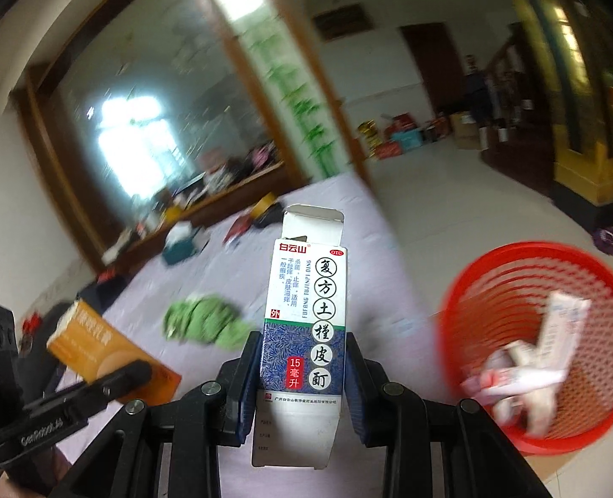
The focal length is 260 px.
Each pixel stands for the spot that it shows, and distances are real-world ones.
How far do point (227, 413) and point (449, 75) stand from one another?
5.126m

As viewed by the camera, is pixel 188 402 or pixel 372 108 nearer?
pixel 188 402

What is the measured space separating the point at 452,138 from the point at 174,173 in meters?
3.956

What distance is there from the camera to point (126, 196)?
1.303 meters

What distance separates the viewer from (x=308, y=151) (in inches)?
43.84

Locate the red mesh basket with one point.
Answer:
(537,343)

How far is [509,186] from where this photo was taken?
5.722 feet

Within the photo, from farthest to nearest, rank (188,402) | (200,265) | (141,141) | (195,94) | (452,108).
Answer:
(452,108) > (141,141) > (195,94) > (200,265) > (188,402)

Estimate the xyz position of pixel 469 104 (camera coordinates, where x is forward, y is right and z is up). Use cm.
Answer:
(206.6, 173.6, 157.7)

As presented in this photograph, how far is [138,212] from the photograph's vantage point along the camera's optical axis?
1283mm

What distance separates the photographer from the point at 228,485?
14.2 cm

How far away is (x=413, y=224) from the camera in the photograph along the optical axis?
1899mm

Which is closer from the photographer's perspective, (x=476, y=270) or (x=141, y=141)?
(x=476, y=270)

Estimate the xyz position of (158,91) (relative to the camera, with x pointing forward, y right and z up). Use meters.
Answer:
(0.993, -0.740, 0.827)

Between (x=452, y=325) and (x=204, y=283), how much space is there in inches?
19.03

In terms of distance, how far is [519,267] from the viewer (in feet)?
0.675

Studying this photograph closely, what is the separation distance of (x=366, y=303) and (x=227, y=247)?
1.566 ft

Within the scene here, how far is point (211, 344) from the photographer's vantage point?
0.334 m
